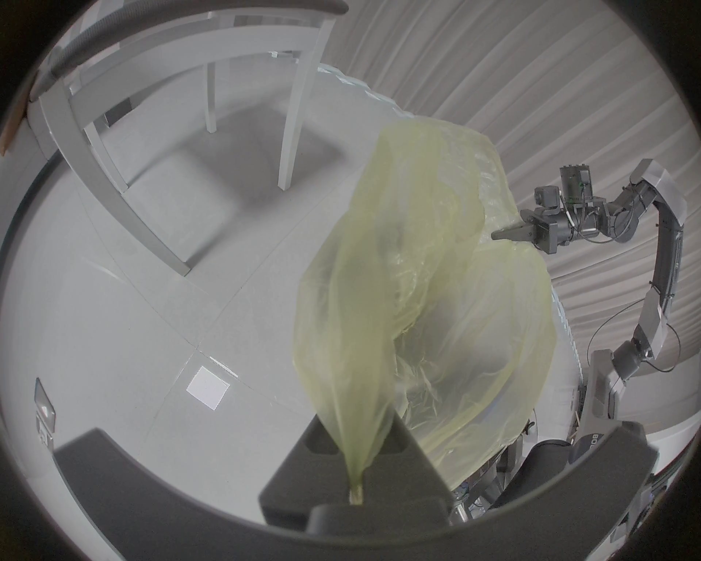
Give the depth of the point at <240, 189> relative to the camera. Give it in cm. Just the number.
43.2
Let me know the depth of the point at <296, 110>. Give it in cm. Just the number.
27.1
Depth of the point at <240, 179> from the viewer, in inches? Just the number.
17.3
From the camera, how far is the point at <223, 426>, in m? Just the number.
0.283
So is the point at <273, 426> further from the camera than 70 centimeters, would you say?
No.
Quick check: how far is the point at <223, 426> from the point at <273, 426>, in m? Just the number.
0.107
